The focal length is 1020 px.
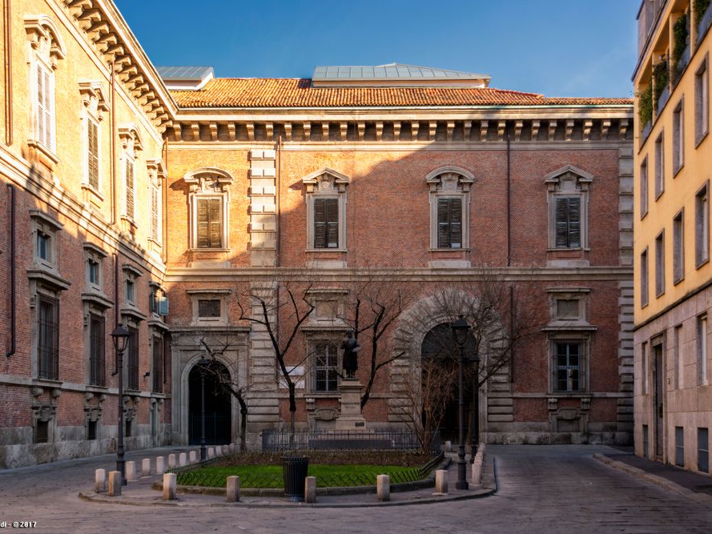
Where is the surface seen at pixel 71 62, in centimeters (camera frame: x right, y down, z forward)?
(-884, -638, 3152)

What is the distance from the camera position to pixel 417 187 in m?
43.2

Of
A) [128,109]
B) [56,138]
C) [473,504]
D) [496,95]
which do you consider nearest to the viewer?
[473,504]

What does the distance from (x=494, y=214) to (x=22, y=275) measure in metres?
21.9

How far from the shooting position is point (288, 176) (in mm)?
43241

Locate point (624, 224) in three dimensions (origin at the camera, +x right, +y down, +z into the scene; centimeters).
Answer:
(1121, -177, 4272)

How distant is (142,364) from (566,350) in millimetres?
17307

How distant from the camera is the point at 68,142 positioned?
101 feet

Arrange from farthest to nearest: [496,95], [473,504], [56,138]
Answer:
[496,95] → [56,138] → [473,504]

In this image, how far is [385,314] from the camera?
42088 millimetres

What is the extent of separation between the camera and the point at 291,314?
139 ft

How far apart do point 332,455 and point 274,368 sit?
14318 mm

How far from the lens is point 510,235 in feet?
141

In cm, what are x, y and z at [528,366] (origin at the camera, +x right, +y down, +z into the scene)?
(711, 410, 4215)

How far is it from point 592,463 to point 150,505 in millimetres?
16744

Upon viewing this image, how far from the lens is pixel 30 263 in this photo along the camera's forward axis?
90.1 feet

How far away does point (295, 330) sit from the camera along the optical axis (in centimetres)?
3928

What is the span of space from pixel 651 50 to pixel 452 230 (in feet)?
44.7

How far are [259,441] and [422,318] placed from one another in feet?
27.5

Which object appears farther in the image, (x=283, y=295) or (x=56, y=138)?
(x=283, y=295)

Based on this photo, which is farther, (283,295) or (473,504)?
(283,295)

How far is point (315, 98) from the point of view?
1784 inches

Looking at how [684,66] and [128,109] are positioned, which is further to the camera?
[128,109]
